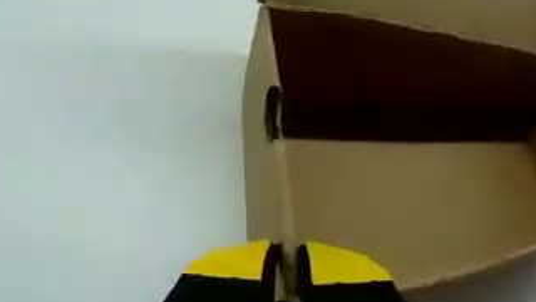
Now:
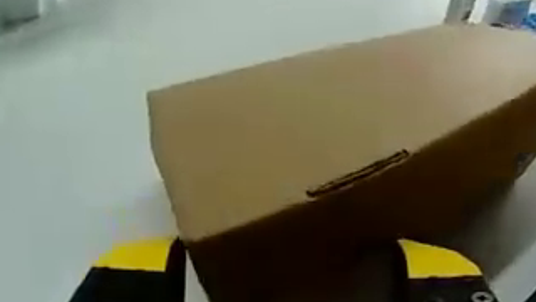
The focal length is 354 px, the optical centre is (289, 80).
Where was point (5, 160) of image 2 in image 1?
[59, 25]
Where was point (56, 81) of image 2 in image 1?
out of view
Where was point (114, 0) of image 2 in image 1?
out of view
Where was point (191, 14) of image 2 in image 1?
out of view
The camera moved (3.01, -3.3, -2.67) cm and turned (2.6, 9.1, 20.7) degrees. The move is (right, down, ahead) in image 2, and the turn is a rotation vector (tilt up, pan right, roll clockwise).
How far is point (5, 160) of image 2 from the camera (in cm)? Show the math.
In image 1: (59, 25)
Lens distortion: too large to triangulate
Depth by eye ≈ 26.3 cm
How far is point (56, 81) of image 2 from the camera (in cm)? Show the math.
In image 1: out of view, so can't triangulate
Depth by eye ≈ 35.7 cm
